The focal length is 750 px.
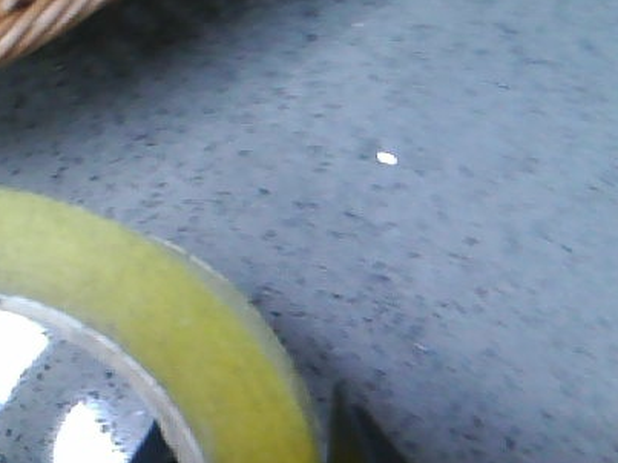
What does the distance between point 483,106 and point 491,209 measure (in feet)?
0.114

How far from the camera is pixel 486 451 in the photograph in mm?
229

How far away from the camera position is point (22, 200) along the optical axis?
0.112 meters

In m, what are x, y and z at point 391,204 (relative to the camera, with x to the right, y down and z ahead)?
(0.026, -0.008, 0.245)

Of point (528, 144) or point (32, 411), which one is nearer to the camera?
point (32, 411)

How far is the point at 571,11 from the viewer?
267mm

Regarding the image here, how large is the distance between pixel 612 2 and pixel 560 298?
0.104 m

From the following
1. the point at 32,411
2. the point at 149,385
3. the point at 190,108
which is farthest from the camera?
the point at 190,108

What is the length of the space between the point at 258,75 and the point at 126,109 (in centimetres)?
4.4

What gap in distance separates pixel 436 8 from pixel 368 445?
0.646 feet

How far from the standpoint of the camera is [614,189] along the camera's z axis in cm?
25.4

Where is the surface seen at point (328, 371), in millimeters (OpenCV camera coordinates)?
(6, 43, 230)

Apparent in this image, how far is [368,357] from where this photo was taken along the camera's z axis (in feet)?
0.762

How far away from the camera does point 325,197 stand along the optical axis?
0.243 m

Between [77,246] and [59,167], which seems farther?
[59,167]

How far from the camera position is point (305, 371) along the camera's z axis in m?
0.229

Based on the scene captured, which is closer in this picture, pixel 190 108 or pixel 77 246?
pixel 77 246

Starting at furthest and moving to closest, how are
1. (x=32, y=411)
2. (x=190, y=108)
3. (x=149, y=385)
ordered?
(x=190, y=108) → (x=32, y=411) → (x=149, y=385)

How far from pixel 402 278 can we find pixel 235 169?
6.3 cm

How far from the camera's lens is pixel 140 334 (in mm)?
108

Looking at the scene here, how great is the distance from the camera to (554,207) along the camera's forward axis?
0.250m

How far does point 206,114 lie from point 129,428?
102mm

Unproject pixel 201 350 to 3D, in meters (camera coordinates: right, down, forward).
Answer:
(-0.016, 0.017, 0.108)
